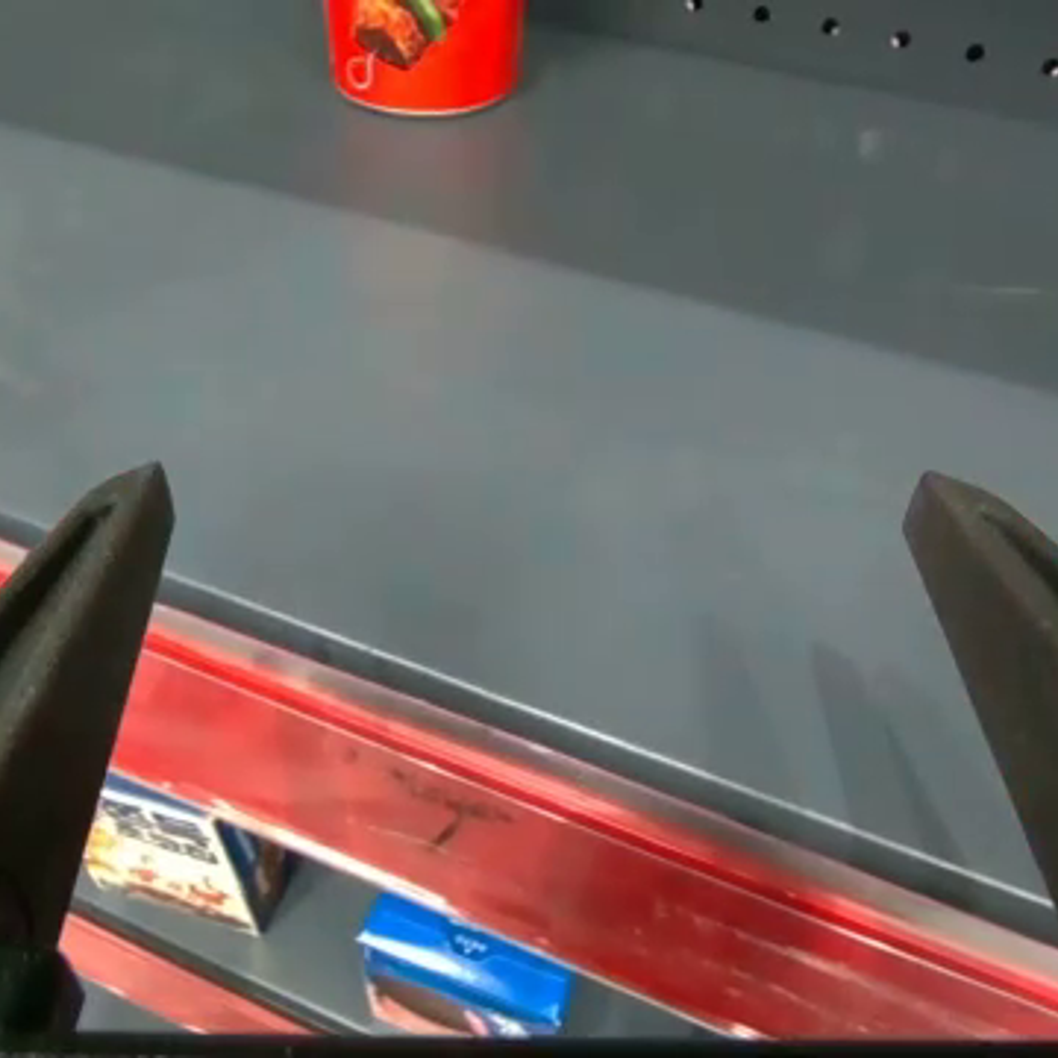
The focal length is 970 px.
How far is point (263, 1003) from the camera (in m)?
0.504
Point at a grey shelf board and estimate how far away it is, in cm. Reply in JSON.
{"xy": [545, 357], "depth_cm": 23.6}
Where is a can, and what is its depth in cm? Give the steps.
Position in the image: (427, 54)
Edges: (330, 57), (518, 57)
Apparent span = 518 − 330 = 188 px
True span ≈ 5.8 cm
Depth = focal length × true span / apparent span = 970 × 5.8 / 188 = 29.9 cm
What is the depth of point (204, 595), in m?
0.194
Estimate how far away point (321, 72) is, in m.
0.306
